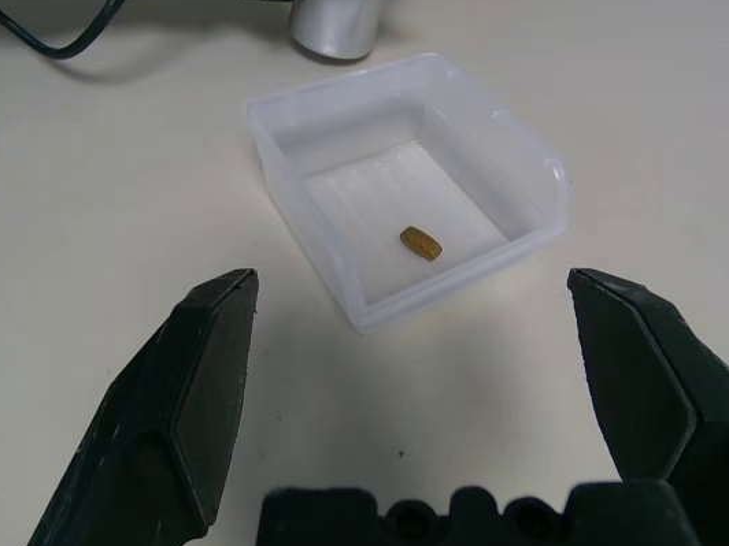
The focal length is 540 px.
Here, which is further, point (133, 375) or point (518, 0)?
point (518, 0)

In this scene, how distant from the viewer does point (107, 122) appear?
0.280m

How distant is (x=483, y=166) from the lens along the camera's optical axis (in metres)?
0.262

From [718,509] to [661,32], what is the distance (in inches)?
15.40

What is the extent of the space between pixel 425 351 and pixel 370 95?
0.449 feet

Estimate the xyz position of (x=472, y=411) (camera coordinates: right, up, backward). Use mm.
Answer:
(37, -48, -189)

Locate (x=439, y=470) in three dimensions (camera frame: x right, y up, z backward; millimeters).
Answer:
(24, -63, -175)

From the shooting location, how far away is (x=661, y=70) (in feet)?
1.111

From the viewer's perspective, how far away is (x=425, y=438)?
18.2cm

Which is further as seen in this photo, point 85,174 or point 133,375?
point 85,174

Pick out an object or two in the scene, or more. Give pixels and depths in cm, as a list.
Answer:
- medicine (419, 242): 22.4 cm

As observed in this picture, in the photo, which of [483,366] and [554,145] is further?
[554,145]

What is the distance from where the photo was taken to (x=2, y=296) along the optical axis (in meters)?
0.208

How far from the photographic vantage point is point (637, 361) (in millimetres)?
94

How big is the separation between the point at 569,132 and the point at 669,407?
0.790ft

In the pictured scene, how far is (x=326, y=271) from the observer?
0.215 meters

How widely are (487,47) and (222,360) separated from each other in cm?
31.8

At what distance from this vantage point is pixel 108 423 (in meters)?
0.074
